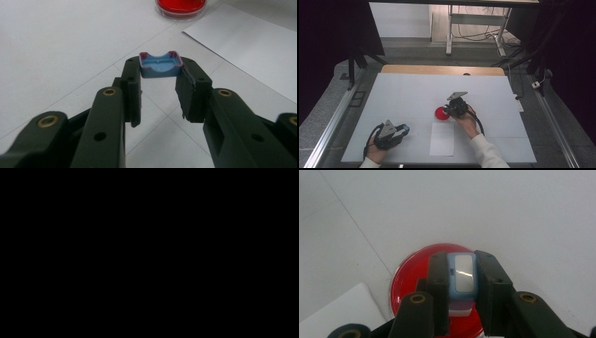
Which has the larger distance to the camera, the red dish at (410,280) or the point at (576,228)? The more distant is the point at (576,228).
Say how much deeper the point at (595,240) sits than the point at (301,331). 1.3 inches more distance.
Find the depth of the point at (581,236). I'd say 6.9 inches.
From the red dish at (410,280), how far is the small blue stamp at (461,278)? approx 2.5 inches
